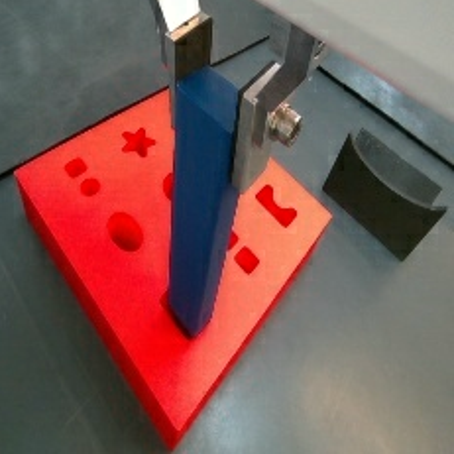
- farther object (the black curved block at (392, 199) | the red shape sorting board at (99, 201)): black curved block
